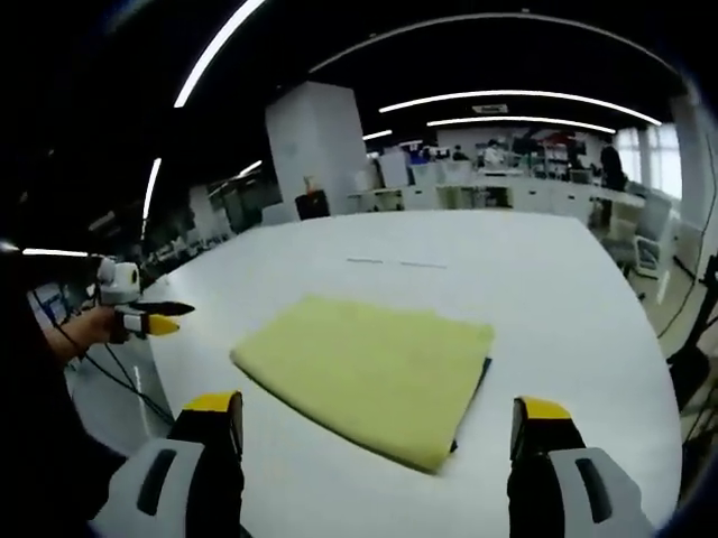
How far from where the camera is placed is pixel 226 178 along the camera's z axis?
14.663ft

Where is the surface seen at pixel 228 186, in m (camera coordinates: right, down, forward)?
(-3.475, -2.467, 4.597)

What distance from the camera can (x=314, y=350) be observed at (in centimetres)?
34.5

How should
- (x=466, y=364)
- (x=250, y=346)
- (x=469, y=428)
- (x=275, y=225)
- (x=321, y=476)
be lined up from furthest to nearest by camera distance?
(x=275, y=225) → (x=250, y=346) → (x=466, y=364) → (x=469, y=428) → (x=321, y=476)

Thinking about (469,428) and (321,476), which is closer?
(321,476)

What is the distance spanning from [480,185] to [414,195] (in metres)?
0.703

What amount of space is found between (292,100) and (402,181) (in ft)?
6.576

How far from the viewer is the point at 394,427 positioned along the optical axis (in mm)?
212

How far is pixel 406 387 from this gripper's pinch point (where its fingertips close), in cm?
14.3

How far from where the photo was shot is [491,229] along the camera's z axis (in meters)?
0.693

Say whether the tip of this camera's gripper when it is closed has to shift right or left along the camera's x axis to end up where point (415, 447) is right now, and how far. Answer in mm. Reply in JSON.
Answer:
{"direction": "right", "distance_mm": 30}

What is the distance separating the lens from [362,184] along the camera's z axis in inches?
103.76

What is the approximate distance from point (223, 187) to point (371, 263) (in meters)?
5.780

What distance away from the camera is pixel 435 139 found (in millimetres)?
5279

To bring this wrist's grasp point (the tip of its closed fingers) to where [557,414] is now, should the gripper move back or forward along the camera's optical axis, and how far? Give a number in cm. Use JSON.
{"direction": "back", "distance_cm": 6.4}

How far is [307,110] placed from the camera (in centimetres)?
236.9

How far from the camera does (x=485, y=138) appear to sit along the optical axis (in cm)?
462.6

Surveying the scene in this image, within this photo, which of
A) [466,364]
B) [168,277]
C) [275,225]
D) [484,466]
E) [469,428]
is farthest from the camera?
[275,225]

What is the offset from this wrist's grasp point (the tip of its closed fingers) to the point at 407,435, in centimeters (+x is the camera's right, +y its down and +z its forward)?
(2.4, 8.9, 7.2)

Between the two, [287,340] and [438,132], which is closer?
[287,340]

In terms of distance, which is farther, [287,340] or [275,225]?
[275,225]

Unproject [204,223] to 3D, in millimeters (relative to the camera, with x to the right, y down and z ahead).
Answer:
(-3821, -1486, 4303)

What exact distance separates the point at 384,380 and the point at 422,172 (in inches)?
97.17

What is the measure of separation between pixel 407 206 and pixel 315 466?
2.520 m

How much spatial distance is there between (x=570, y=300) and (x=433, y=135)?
6543 millimetres

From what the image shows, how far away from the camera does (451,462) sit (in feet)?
0.543

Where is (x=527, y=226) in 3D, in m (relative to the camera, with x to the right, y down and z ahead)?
(0.533, -0.212, 0.672)
